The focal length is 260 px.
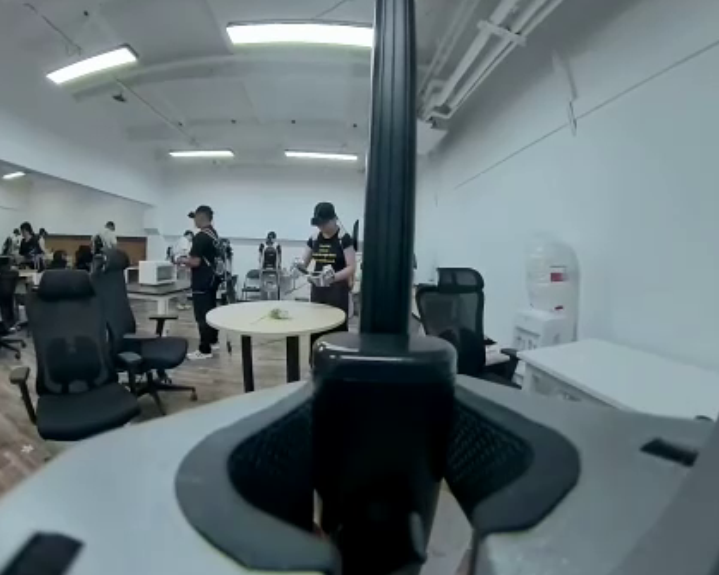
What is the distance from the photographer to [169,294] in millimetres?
2325

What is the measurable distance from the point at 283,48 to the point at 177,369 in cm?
369.9

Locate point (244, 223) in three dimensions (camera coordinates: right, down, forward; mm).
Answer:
(-2375, -1262, 4983)

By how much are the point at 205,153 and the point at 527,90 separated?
4812 millimetres

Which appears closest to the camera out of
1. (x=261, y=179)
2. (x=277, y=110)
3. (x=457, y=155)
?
(x=457, y=155)

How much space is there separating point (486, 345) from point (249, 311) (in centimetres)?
185.3

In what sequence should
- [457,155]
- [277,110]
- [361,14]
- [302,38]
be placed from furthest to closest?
1. [277,110]
2. [457,155]
3. [361,14]
4. [302,38]

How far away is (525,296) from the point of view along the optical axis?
1945mm

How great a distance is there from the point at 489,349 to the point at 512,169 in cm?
162.5

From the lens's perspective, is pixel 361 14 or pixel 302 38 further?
pixel 361 14

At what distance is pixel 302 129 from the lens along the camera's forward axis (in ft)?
13.343

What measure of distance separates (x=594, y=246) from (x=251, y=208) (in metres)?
5.401

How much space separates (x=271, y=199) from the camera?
4.938 meters

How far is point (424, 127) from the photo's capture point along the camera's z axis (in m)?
2.836

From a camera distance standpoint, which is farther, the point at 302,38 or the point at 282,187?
the point at 282,187

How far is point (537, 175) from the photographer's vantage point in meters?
1.692

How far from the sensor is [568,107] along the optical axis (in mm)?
1217

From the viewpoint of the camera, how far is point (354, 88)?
2.903 metres

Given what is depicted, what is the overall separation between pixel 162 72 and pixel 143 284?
2.844 meters

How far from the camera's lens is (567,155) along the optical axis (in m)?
1.359

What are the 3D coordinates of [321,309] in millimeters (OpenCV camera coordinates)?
(-307, 184, 2106)

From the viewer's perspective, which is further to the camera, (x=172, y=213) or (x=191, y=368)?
(x=172, y=213)

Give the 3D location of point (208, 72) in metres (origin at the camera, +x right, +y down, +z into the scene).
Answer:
(-2.004, -2.683, 2.401)
